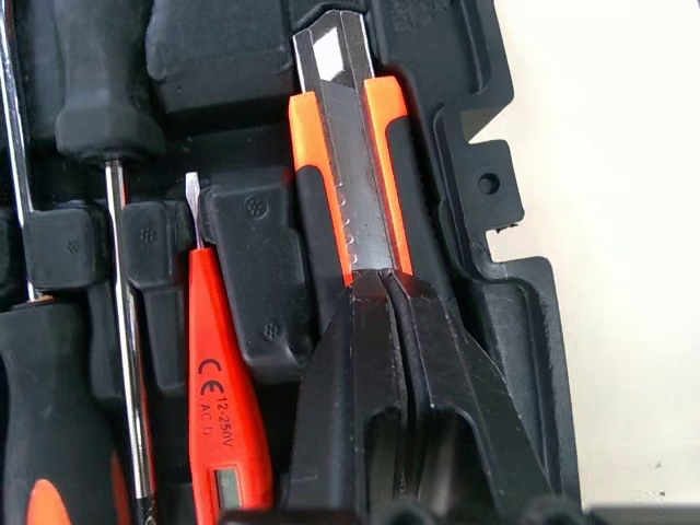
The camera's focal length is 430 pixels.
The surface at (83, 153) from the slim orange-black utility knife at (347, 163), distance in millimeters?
Around 61mm.

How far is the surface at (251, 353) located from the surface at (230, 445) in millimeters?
Best guess: 21mm.

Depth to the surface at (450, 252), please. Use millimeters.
Roughly 100mm from the viewpoint.

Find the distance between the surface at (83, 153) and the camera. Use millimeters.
Roughly 99mm from the viewpoint.

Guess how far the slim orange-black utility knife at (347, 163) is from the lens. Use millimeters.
The camera is 101mm from the slim orange-black utility knife at (347, 163).

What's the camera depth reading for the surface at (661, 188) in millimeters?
That's 113mm.

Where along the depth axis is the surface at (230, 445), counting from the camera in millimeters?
Around 96mm.

